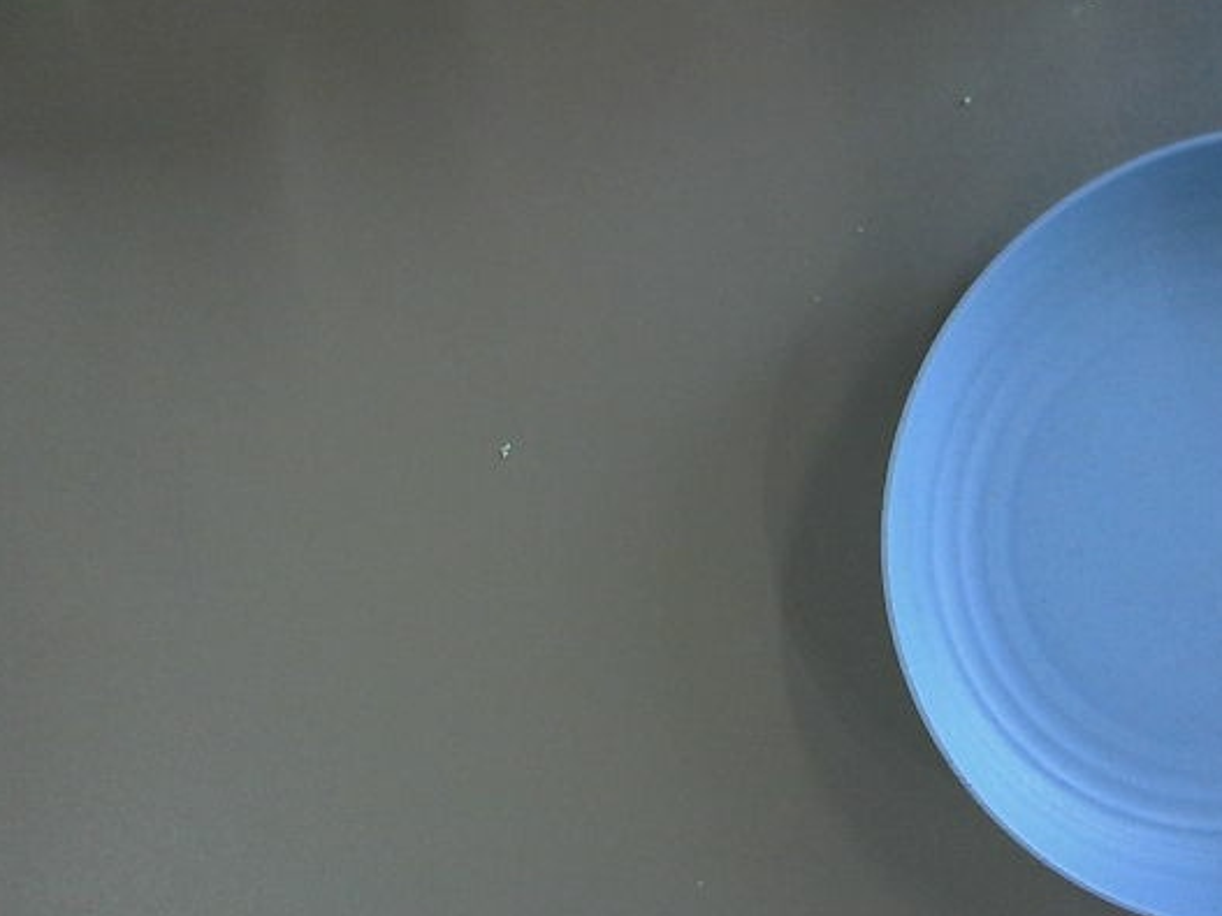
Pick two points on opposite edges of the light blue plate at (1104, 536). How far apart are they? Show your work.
Physical size ≈ 20.0 cm
Edge pixels: (1103, 177), (1103, 893)
Apparent size = 893 − 177 = 716 px
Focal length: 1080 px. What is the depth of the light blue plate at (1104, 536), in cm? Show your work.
Distance from the camera = focal length × physical size / apparent size = 1080 × 20.0 / 716 = 30.2 cm
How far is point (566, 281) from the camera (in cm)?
32.8
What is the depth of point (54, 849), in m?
0.338
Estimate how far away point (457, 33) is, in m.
0.324
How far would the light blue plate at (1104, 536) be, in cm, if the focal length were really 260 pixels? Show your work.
Distance from the camera = focal length × physical size / apparent size = 260 × 20.0 / 716 = 7.3 cm
